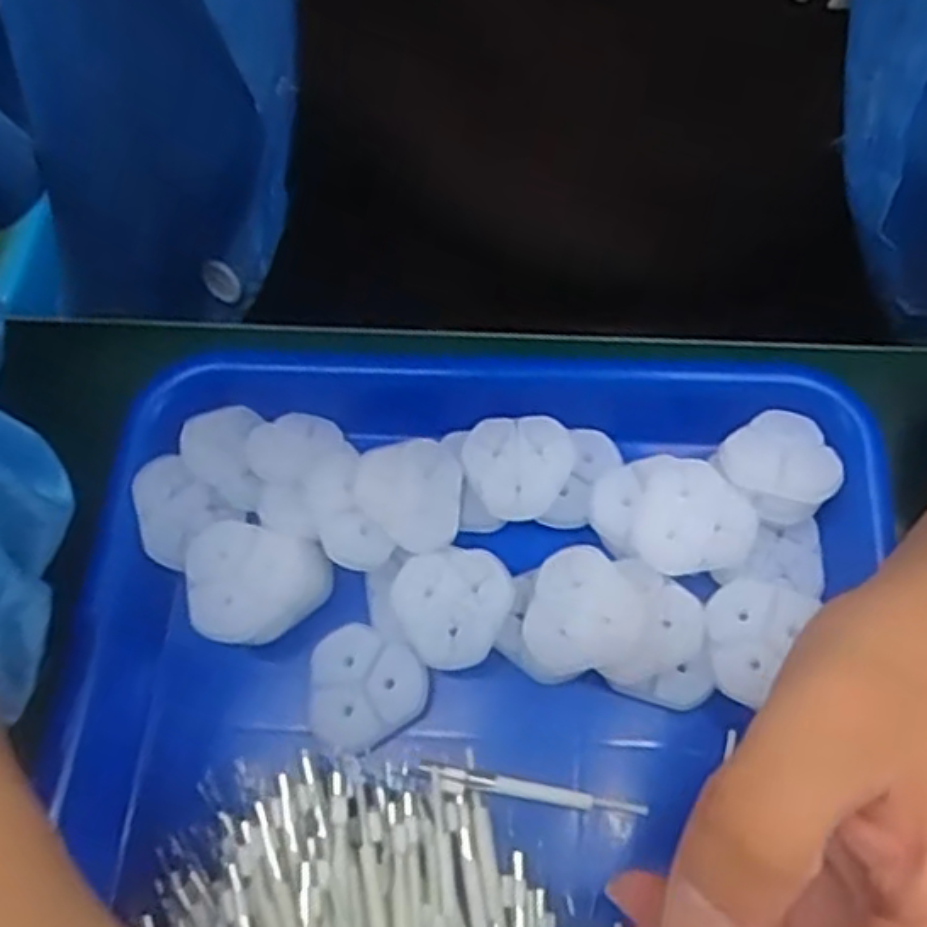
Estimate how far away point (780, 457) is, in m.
0.303
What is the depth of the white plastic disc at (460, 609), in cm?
29.8
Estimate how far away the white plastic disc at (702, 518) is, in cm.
29.9
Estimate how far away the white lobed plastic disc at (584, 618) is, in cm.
29.1
